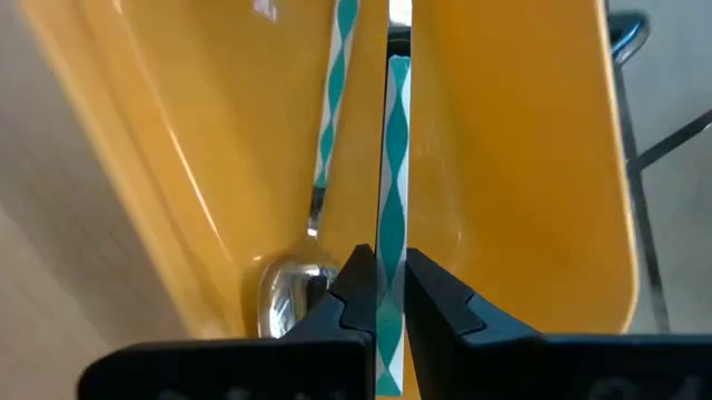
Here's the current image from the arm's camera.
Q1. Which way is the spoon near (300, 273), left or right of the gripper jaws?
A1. left

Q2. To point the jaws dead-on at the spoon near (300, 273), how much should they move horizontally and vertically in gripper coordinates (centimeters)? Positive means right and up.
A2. [-3.7, -2.8]

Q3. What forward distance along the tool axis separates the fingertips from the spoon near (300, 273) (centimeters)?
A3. 3.8

